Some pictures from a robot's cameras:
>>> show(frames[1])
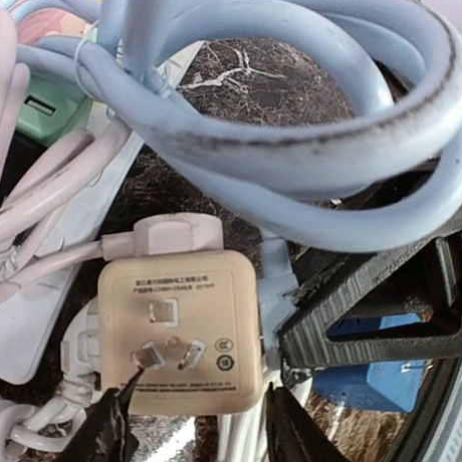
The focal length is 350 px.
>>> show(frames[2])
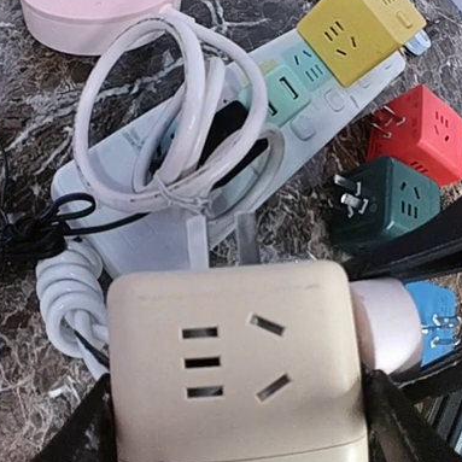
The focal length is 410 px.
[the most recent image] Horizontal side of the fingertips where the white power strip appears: right
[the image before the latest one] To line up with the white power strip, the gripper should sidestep left.
